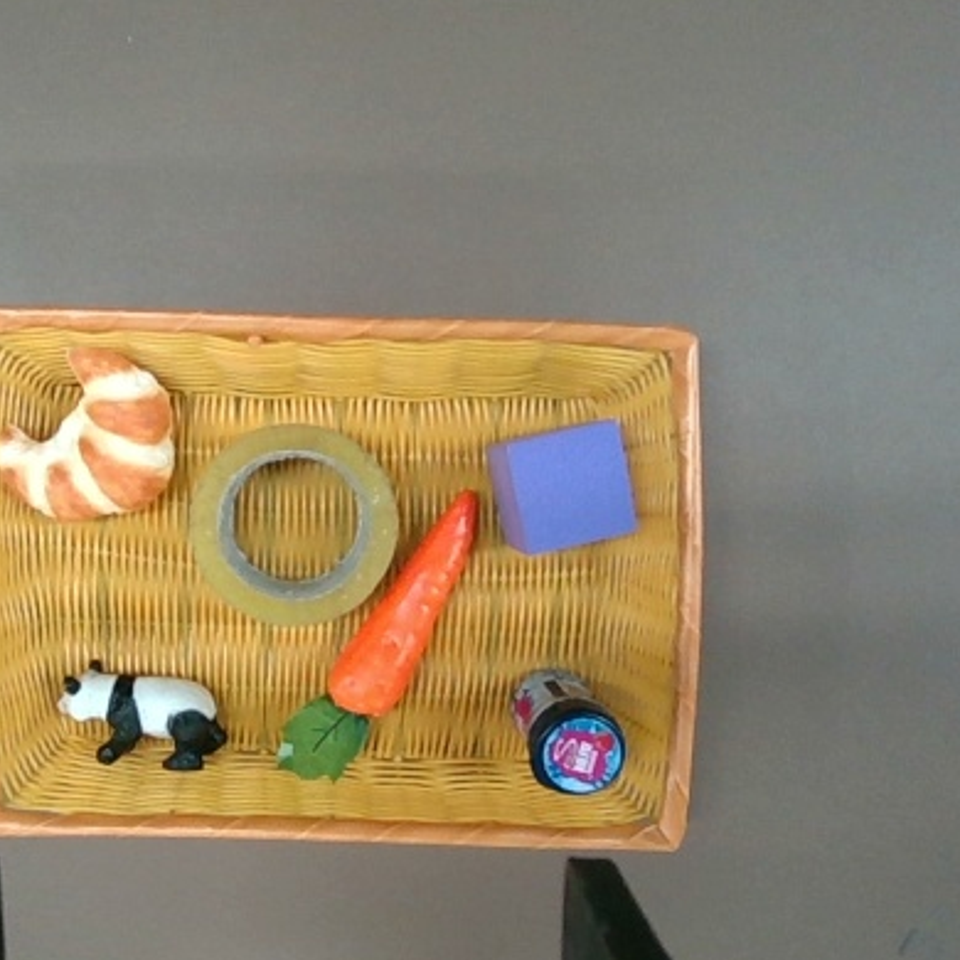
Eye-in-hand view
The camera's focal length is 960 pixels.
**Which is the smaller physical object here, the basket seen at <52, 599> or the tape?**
tape

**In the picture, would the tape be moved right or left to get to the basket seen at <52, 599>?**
left

